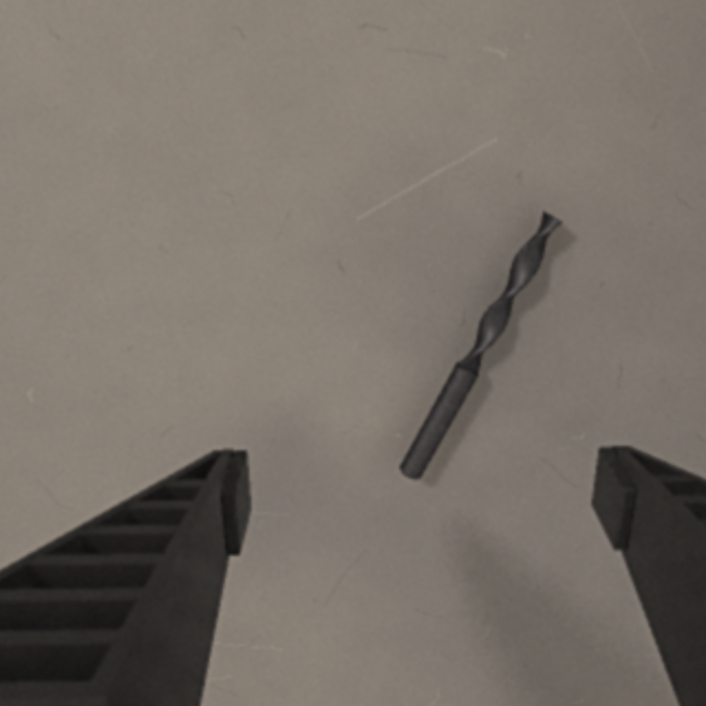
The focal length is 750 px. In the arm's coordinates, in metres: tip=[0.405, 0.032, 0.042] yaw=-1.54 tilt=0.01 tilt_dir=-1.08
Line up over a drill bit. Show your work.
Drill bit: at (471, 362)
Going straight down, the gripper lands at: (405, 362)
Error right in the image ≈ 0.015 m
Error up in the image ≈ 0.002 m
Image right, in the arm's axes = (cos(yaw), sin(yaw)) = (cos(-1.54), sin(-1.54)) = (0.031, -1.000)
Image up, in the arm's axes = (-sin(yaw), cos(yaw)) = (1.000, 0.031)
Move = error right × image right + error up × image up = 0.015 × (0.031, -1.000) + 0.002 × (1.000, 0.031) = (0.002, -0.015) m
Target = tip + move = (0.405, 0.032) + (0.002, -0.015) = (0.407, 0.017) m
Distance to move = √(0.002² + (-0.015)²) = 0.015 m
Lined up before the move (within 0.02 m)? 0.015 < 0.02, so yes
